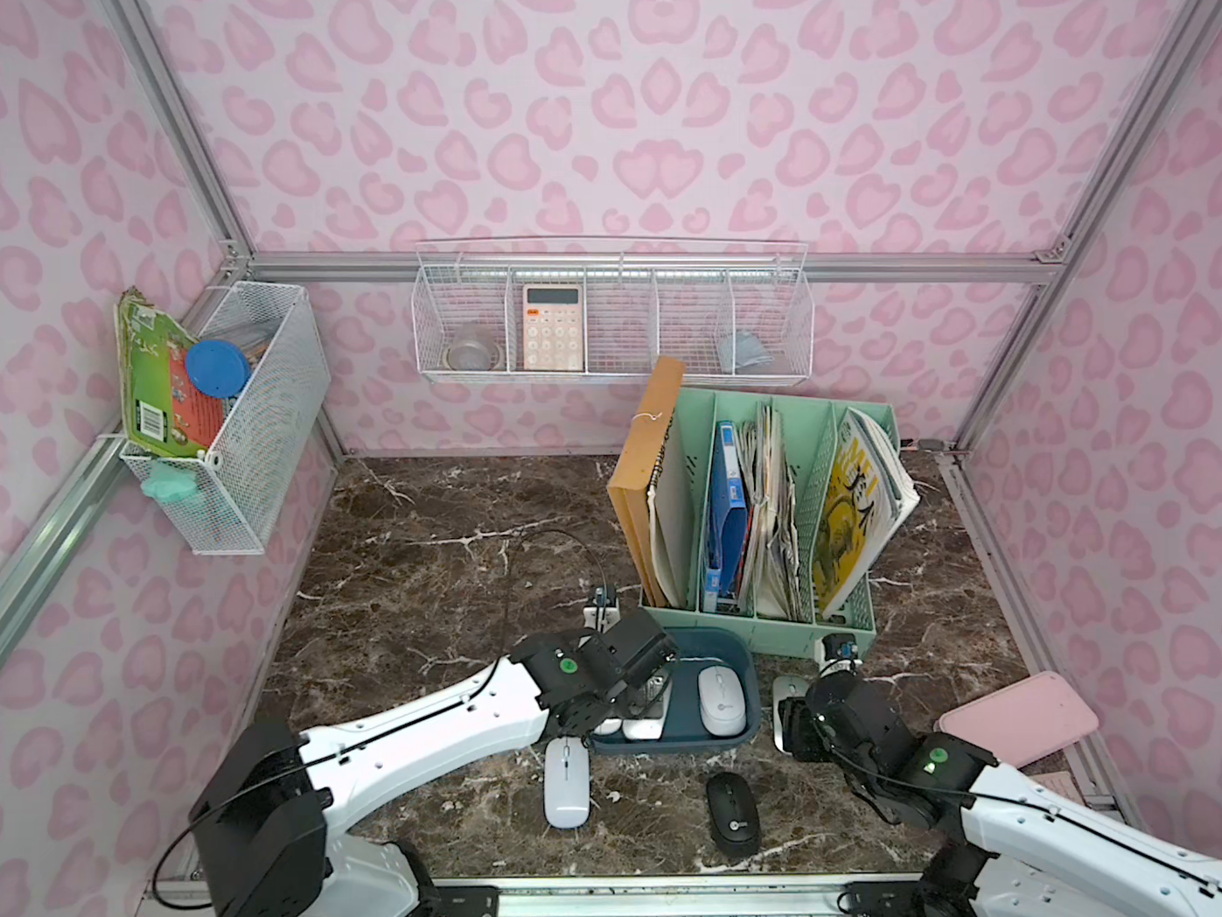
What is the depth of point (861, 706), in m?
0.62
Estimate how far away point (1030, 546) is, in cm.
109.3
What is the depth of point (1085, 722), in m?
0.88
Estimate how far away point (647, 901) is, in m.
0.77
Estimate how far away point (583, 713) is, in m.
0.56
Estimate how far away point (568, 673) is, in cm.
55.9
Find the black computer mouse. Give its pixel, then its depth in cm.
(734, 820), 79.4 cm
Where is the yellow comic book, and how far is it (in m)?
(871, 492), 0.855 m
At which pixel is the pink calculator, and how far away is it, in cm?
(553, 326), 95.9 cm
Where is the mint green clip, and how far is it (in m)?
(167, 482), 0.642 m
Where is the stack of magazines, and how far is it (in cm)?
(777, 582), 86.6 cm
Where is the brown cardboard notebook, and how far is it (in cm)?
(629, 495), 74.3 cm
